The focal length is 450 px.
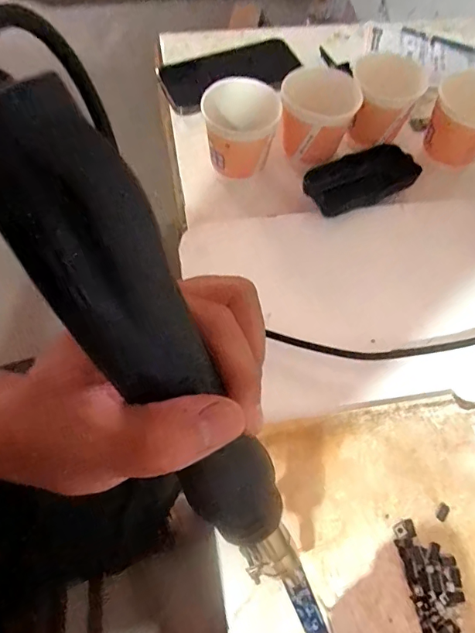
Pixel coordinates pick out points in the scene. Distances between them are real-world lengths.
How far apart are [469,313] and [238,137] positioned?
0.247 meters

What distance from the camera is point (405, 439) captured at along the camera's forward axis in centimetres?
31.9

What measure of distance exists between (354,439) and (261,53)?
1.465 ft

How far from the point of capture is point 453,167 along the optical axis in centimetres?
45.6

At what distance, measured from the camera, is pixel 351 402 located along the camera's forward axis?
0.335m

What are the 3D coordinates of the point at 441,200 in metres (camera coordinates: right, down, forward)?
(0.197, -0.113, 0.438)

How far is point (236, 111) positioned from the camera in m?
0.409

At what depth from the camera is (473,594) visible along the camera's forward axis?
0.915ft

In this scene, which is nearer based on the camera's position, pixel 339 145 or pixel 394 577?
pixel 394 577

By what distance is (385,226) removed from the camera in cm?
41.9

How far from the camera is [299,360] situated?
0.340 metres

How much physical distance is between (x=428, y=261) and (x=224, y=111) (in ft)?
0.747

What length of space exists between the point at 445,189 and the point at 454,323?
14.6cm

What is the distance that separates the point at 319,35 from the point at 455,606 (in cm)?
58.4

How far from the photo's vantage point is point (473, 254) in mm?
413

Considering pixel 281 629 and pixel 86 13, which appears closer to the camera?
pixel 281 629

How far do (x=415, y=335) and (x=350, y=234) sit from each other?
0.353ft

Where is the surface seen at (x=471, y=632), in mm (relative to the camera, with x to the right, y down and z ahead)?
(140, 189, 270)

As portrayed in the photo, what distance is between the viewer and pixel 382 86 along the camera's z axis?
16.55 inches

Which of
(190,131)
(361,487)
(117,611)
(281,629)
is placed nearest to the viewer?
(281,629)

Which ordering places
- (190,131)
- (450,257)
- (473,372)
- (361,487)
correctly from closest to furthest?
(361,487), (473,372), (450,257), (190,131)

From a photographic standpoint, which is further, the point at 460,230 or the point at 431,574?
the point at 460,230

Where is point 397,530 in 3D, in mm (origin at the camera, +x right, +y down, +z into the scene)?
(103, 138, 292)
